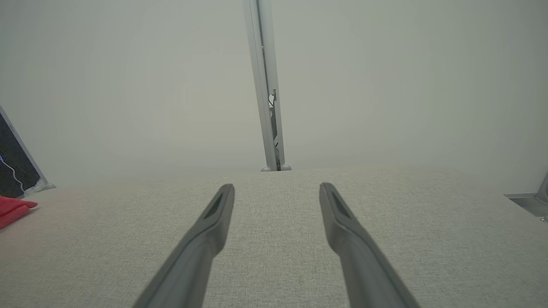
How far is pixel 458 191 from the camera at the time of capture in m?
0.326

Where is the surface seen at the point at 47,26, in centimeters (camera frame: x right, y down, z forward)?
(-69.8, -45.0, 60.7)

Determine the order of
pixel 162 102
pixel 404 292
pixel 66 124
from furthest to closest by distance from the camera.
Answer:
pixel 66 124 > pixel 162 102 > pixel 404 292

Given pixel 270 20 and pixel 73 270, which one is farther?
pixel 270 20

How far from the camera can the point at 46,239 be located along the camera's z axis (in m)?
0.313

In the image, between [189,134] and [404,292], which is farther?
[189,134]

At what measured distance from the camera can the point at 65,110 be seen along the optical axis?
2.413 feet

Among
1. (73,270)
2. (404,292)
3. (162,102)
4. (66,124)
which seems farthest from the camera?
(66,124)

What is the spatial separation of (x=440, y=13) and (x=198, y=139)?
2.624ft

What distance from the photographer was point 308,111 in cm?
68.3

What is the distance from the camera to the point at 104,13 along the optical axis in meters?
0.590

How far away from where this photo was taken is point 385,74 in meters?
0.607

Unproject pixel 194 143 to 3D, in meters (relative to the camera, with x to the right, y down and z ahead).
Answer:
(-0.284, -0.100, 0.761)

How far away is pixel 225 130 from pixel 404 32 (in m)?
0.597

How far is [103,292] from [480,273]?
391mm

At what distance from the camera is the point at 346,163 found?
0.747 m

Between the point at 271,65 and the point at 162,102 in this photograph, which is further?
the point at 162,102

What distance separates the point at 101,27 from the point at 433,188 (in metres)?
0.941

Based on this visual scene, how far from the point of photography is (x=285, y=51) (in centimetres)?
61.1

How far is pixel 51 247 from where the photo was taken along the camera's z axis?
0.295 m

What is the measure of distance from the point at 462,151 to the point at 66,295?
99.6 centimetres

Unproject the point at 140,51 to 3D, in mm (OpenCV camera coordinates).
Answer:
(-406, -366, 635)

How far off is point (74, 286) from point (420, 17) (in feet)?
2.865
